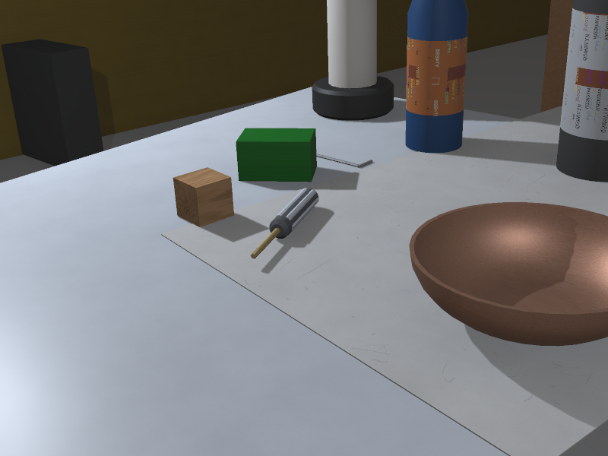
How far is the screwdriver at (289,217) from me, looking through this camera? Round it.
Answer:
approximately 24 inches
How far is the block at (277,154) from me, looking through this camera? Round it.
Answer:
approximately 29 inches
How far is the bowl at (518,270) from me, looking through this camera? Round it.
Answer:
approximately 21 inches
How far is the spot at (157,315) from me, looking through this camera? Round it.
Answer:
approximately 20 inches
